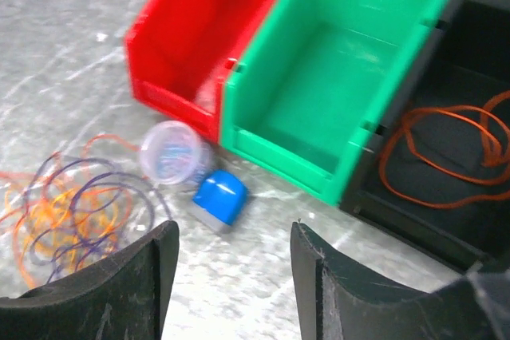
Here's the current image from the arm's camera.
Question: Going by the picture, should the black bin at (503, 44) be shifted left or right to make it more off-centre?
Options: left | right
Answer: right

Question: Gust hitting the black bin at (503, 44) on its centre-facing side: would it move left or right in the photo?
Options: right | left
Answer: right

